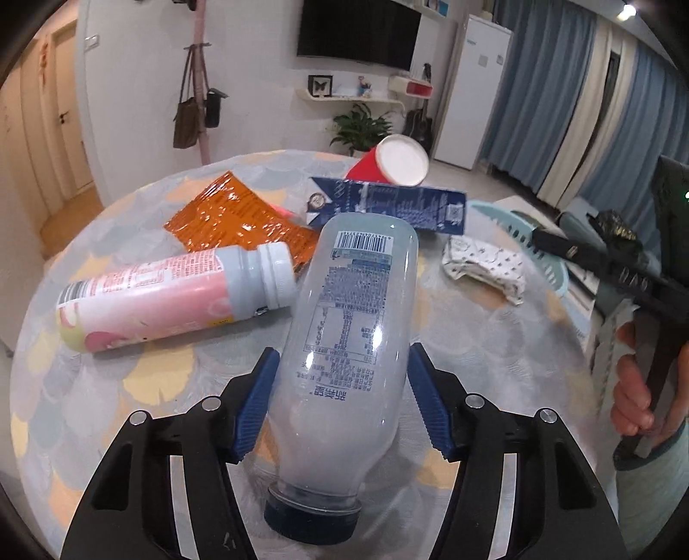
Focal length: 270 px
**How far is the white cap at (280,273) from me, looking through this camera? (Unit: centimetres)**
about 13.7 cm

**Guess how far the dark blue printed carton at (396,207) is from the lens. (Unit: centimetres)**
about 19.5 cm

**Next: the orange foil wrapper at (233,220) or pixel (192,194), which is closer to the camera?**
the orange foil wrapper at (233,220)

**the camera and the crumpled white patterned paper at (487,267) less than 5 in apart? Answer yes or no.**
no

